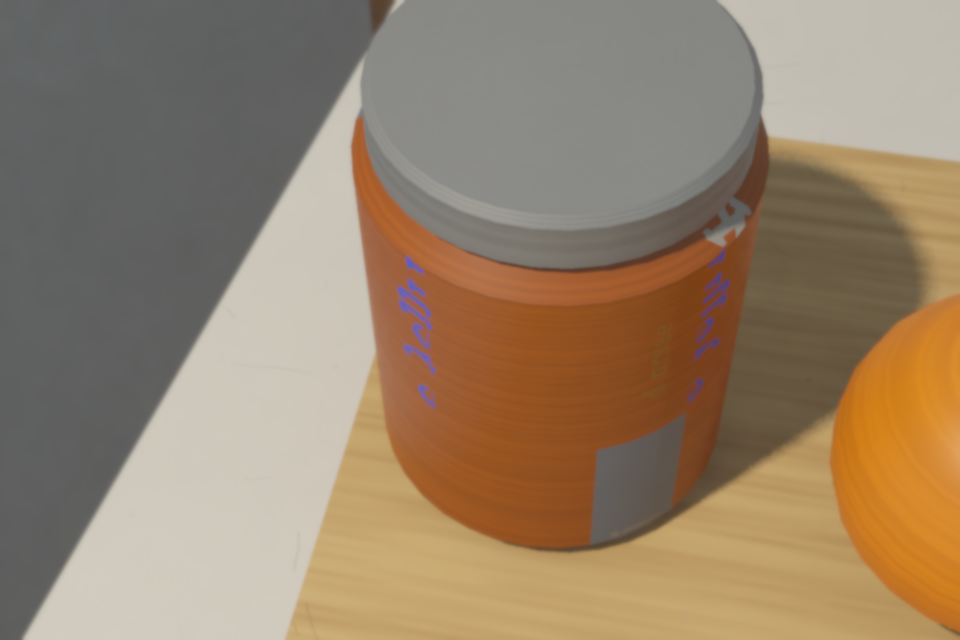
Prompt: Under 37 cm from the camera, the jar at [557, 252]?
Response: yes

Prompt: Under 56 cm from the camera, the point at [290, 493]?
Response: yes

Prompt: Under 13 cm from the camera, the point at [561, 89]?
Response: no

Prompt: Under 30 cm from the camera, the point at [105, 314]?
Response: no

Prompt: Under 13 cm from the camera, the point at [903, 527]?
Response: no

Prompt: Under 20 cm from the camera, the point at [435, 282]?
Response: no

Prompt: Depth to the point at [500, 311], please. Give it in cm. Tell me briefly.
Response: The depth is 28.9 cm.

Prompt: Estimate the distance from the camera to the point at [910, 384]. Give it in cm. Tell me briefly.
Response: Roughly 31.6 cm.

